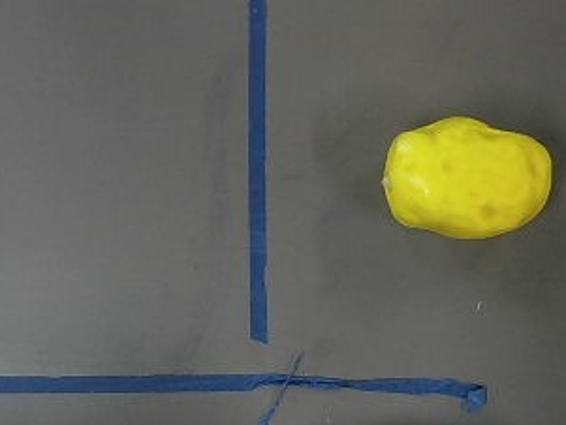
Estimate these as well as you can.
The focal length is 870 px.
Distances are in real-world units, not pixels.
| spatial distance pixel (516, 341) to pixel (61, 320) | 26.4 cm. |
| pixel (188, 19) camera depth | 50.7 cm. |
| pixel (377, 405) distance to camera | 50.0 cm. |
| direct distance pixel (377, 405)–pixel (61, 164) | 23.0 cm. |
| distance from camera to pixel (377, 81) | 50.6 cm. |
